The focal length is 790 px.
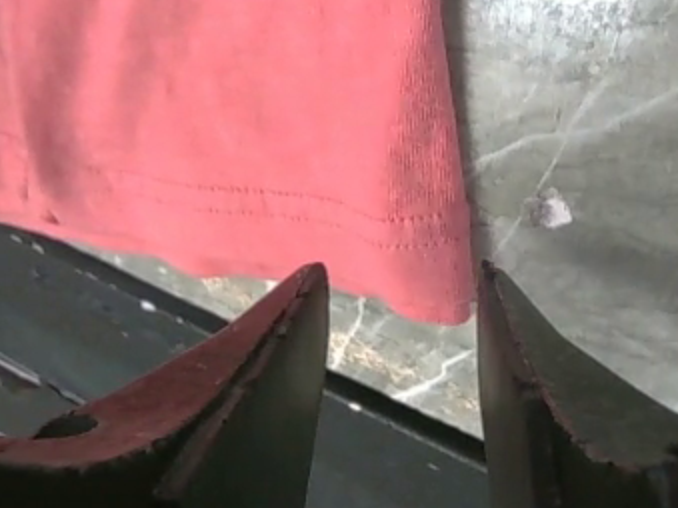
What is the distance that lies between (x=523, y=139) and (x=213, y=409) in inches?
3.70

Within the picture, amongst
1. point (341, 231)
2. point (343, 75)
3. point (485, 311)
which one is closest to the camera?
point (485, 311)

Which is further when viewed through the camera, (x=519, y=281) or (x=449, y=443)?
(x=449, y=443)

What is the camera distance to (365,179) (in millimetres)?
170

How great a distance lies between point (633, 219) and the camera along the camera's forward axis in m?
0.149

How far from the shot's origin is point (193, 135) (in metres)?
0.202

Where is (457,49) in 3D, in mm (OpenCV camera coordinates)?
(24, -41, 153)

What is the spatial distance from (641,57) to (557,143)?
0.081 feet

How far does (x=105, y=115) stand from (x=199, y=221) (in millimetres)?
38

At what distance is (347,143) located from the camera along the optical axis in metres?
0.172

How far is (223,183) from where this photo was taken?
204mm

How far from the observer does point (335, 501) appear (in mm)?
255

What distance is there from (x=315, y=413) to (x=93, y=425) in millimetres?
67

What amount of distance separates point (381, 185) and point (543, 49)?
1.77 inches

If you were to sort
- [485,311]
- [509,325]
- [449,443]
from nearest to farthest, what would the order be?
[509,325]
[485,311]
[449,443]

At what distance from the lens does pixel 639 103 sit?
136mm

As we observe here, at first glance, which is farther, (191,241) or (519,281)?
(191,241)

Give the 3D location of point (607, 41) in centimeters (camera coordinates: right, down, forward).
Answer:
(4.8, -3.8, 13.4)

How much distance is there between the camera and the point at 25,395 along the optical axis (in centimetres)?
33.2

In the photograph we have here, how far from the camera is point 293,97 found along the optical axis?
178mm

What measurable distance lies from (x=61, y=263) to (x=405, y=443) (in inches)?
5.40

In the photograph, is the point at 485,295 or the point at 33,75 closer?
the point at 485,295

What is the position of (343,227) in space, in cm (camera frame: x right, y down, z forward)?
(0.1, -0.6, 18.5)
